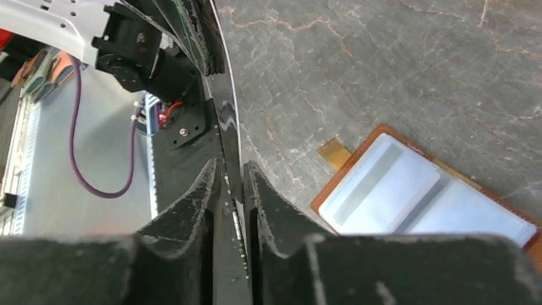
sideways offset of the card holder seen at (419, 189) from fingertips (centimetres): 15 to the right
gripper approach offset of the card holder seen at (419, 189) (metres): 0.06
